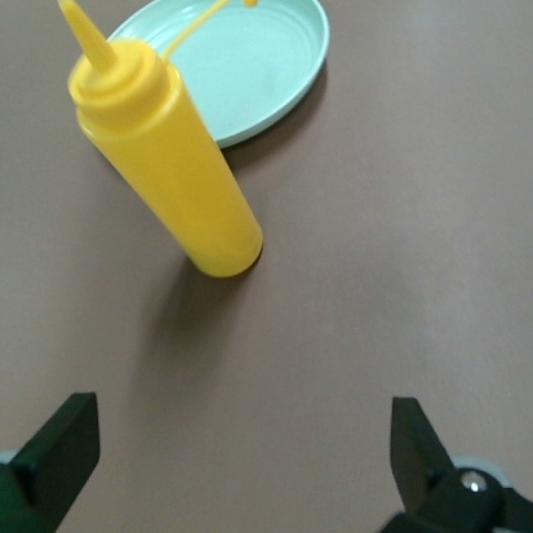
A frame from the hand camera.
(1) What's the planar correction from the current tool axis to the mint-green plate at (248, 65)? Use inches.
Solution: left by 0.5 inches, then up by 6.3 inches
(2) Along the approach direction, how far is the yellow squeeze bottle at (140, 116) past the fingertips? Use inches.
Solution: roughly 1.9 inches
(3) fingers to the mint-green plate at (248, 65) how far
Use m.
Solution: roughly 0.303 meters
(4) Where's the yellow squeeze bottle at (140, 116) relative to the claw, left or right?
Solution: left
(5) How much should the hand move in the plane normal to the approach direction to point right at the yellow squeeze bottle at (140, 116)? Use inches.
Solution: left by 1.8 inches, then up by 3.9 inches
